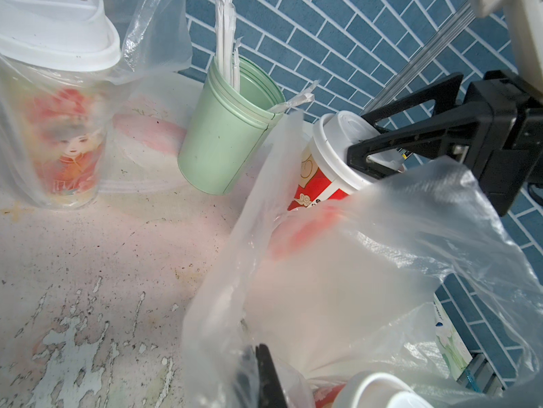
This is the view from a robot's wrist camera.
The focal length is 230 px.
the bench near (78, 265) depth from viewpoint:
22 cm
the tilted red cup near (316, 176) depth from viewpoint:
21 cm
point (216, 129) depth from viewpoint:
29 cm
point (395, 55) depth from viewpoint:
73 cm
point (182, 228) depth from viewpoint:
31 cm
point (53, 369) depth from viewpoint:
17 cm
